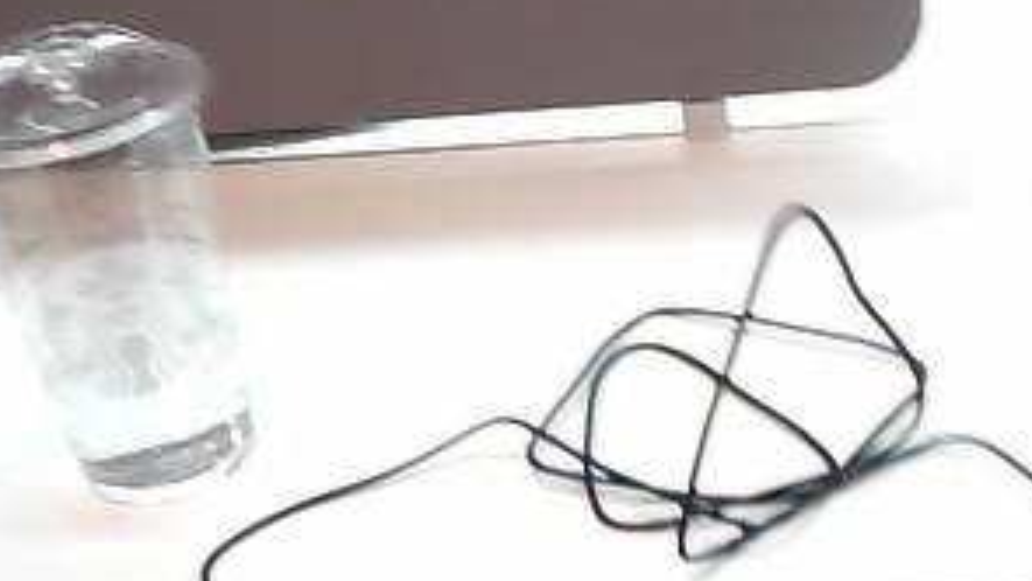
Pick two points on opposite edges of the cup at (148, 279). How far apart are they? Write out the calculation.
Real size ≈ 16.7 cm
Opposite edges: (22, 36), (242, 458)
Apparent size = √((242 − 22)² + (458 − 36)²) = 476 px
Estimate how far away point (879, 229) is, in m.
0.654
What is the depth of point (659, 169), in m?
0.734
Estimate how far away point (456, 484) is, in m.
0.546
